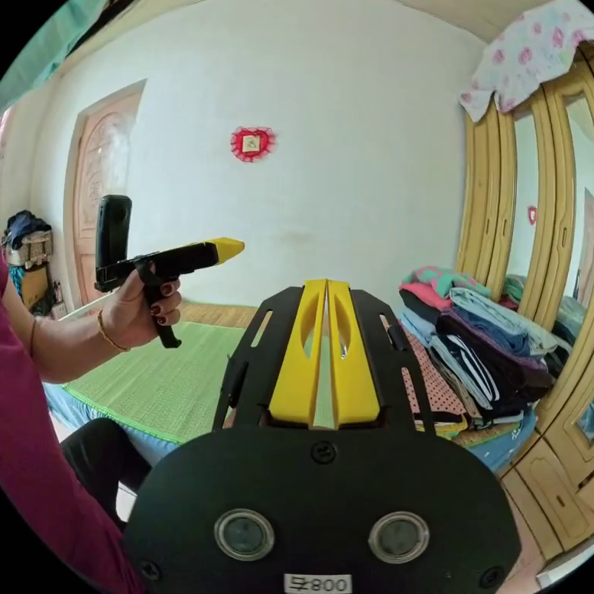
What's the range from the camera to the point at x=321, y=147? In m, please. 1.47
So how far away from us is the point at x=288, y=97 in this picture? In m, please. 1.32
How much distance separates the camera from the point at x=289, y=248? In m, please. 1.78
Depth estimate for the point at x=287, y=183, please. In m, please. 1.59
Not the pixel distance, the real one: how far is the point at x=248, y=117 from the point at x=287, y=183? In m, please. 0.71
